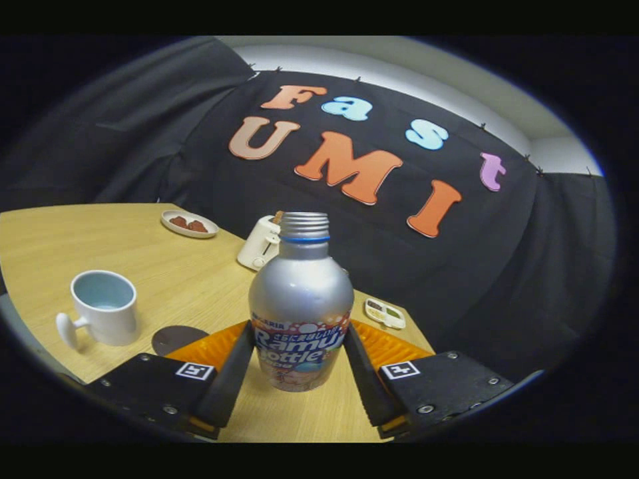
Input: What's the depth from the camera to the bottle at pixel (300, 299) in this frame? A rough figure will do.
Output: Around 0.10 meters.
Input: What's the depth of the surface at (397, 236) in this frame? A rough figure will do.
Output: Around 0.80 meters.
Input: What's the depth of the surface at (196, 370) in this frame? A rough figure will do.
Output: Around 0.06 meters.
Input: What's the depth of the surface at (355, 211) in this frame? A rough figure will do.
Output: Around 0.82 meters.
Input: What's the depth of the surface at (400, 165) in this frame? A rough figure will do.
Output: Around 0.78 meters.
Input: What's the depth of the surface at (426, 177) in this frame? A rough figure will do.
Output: Around 0.76 meters.
